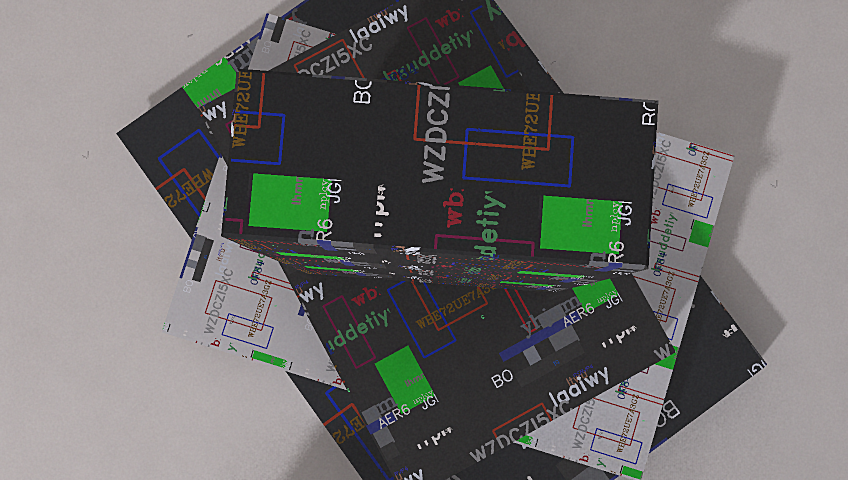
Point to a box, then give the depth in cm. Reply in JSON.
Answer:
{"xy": [440, 181], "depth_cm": 22.9}

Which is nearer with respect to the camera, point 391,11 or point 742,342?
point 391,11

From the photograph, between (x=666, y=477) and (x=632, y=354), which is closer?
(x=632, y=354)

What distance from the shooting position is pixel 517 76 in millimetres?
403

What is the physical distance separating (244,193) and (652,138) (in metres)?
0.092

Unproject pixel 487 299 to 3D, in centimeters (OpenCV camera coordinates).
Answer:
(2.4, 2.3, 39.5)

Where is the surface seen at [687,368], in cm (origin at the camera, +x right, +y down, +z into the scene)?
(11.3, 5.5, 44.3)

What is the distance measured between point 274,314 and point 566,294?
119 mm

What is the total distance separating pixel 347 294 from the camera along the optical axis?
0.395 m

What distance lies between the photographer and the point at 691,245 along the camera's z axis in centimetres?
42.4

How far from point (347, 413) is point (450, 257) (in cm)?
21.7

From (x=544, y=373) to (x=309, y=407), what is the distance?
118mm

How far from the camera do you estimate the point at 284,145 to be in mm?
230

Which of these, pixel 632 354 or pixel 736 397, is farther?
pixel 736 397

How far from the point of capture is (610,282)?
39.6 cm

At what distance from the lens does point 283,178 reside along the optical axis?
229 mm

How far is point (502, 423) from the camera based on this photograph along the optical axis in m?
0.392

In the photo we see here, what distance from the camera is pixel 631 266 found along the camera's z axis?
228mm
